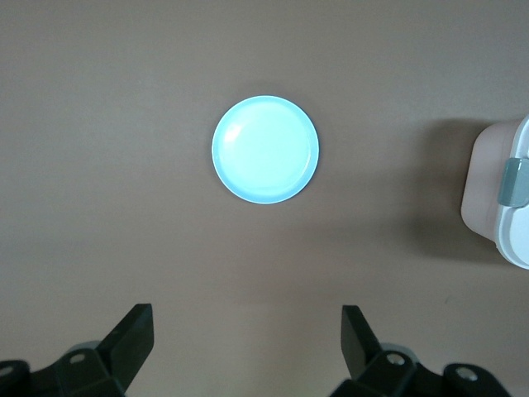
1. In its own camera frame, must the tool tip rise or drop to point straight at the light blue plate located at x=265, y=148?
up
2. How far in front of the tool tip does the light blue plate located at x=265, y=148 sit along the approach axis, ignoring sideways offset? Answer in centimetres. Number only.
41.7
3. Lateral shift needed to align the end effector with the light blue plate located at x=265, y=148? Answer in centimetres.
0.7 to the right
